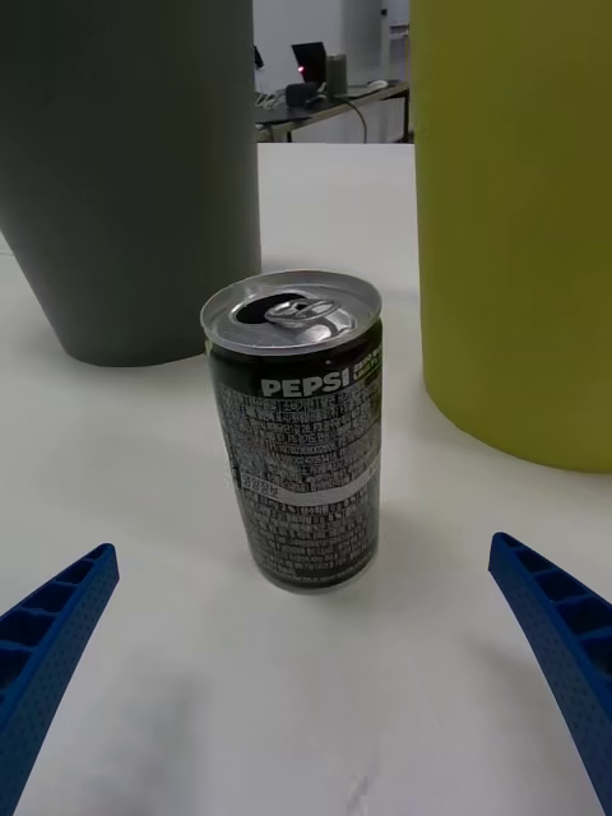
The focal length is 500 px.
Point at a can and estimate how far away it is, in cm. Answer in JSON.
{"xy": [298, 384], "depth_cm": 13.0}
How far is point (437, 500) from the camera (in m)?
0.217
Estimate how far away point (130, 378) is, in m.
0.321
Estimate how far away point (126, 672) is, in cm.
16.2
